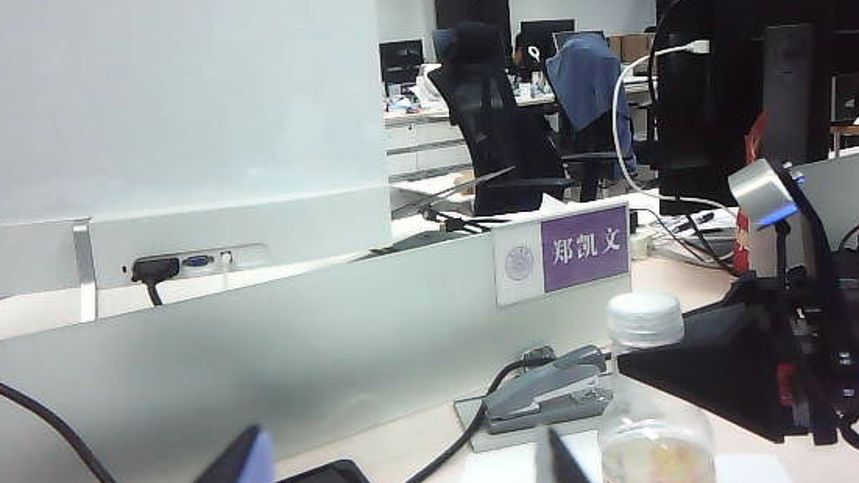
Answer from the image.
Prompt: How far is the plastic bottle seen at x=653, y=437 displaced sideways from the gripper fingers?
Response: 109 mm to the right or so.

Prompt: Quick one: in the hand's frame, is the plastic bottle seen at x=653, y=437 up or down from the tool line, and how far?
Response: For the arm to point straight at the plastic bottle seen at x=653, y=437, its up/down shift in the gripper frame is 244 mm down.

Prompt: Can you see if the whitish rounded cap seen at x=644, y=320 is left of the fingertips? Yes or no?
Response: no

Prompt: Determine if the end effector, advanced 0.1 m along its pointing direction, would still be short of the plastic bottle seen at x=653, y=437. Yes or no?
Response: yes

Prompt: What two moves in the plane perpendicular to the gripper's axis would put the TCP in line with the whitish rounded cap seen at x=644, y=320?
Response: It's 104 mm to the right and 190 mm down.

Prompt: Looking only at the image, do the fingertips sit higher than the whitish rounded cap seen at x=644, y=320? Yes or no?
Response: No.

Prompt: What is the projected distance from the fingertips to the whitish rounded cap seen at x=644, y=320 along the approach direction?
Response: 233 mm forward.

